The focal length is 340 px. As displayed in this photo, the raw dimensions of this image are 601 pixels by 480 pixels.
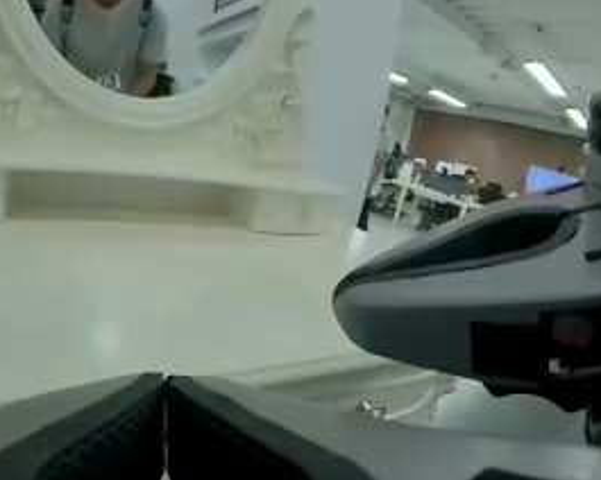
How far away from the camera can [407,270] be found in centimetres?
13.9

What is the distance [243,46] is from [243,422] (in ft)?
2.043

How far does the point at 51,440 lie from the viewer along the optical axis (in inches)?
2.12

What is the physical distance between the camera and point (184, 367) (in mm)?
242

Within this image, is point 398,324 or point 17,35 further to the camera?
point 17,35

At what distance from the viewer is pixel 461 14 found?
3.231 m

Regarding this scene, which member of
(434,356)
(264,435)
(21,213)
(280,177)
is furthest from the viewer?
(280,177)

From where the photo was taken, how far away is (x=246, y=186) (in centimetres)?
54.8

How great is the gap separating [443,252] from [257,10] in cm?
60.7

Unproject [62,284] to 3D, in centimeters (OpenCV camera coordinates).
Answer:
(-22.0, 4.8, 27.1)

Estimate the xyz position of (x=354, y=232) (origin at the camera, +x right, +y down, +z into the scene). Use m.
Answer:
(0.114, -0.016, 0.756)

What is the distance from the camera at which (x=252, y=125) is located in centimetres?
61.0

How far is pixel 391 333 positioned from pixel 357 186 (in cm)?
80.7

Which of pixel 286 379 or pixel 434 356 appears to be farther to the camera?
pixel 286 379

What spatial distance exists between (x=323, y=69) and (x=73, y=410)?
0.740 meters

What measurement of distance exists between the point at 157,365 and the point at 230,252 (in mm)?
250

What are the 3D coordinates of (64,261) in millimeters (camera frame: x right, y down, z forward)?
(-245, 28, 305)

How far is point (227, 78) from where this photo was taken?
55.0 cm

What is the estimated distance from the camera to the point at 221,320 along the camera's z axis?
0.317 m

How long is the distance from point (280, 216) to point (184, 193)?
0.533ft

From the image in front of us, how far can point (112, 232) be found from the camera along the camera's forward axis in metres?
0.405

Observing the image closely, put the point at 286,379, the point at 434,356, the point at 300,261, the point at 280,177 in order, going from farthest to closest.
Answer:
the point at 280,177 > the point at 300,261 > the point at 286,379 > the point at 434,356

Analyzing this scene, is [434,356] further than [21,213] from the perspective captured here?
No
